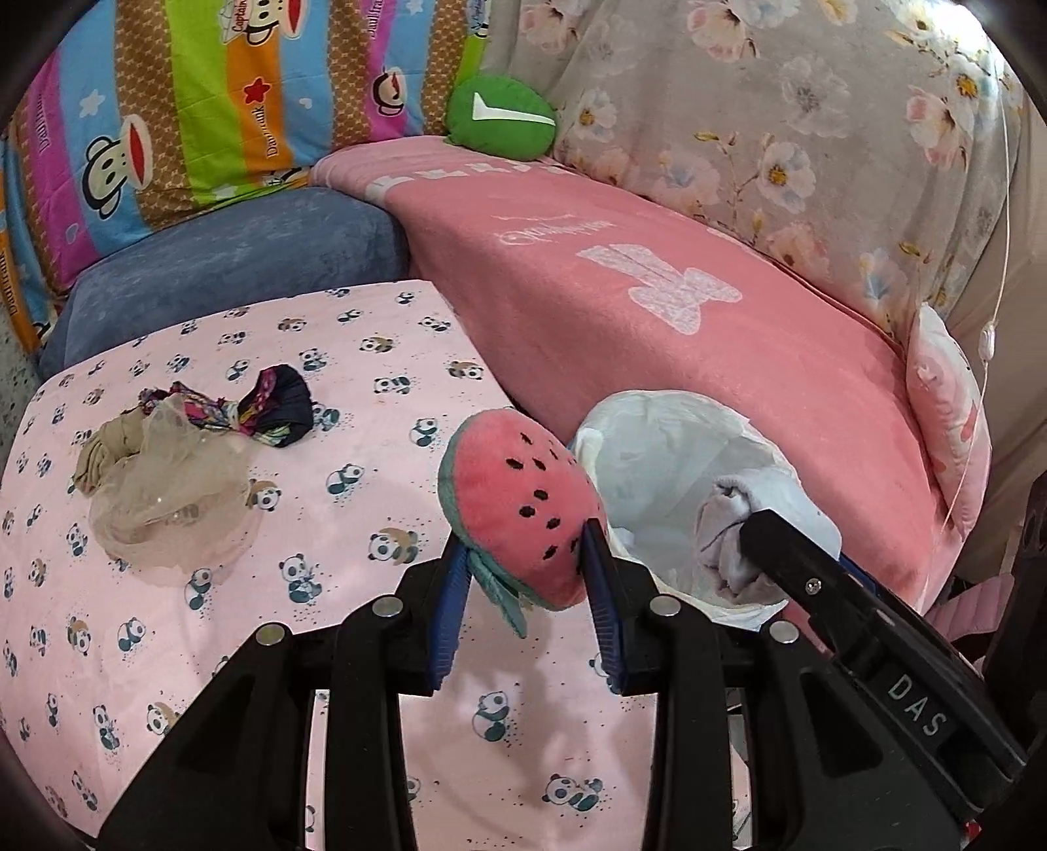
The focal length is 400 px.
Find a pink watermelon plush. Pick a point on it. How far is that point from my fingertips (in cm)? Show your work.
Where the fingertips would meet: pixel (524, 530), depth ≈ 13.1 cm
Pink watermelon plush: pixel (517, 497), depth ≈ 10.7 cm
Ahead = object depth − fingertip depth = 10.7 − 13.1 = -2.4 cm
Right of the fingertips ≈ -0.2 cm
Down from the fingertips ≈ -1.5 cm
Straight-line distance = √(ahead² + right² + down²) = √((-2.4)² + (-0.2)² + (-1.5)²) = 2.8 cm
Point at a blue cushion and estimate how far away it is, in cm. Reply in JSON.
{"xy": [285, 243], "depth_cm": 58.5}
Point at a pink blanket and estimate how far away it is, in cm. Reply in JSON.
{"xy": [583, 290], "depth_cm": 49.3}
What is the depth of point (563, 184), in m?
0.885
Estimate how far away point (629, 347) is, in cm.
47.2
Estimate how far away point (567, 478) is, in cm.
11.9
